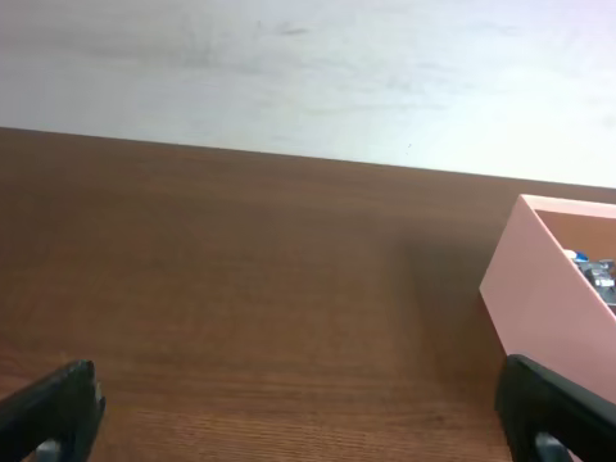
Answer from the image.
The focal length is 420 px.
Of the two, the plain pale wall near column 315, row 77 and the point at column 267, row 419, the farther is the plain pale wall near column 315, row 77.
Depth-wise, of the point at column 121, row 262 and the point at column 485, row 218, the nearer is the point at column 121, row 262.
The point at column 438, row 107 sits 57.6cm from the camera.
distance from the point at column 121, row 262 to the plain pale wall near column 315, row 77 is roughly 34.7cm
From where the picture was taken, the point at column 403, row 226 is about 47.9cm away.
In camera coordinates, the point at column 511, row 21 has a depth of 51.5cm.
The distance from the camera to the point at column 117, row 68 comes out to 55.8cm.
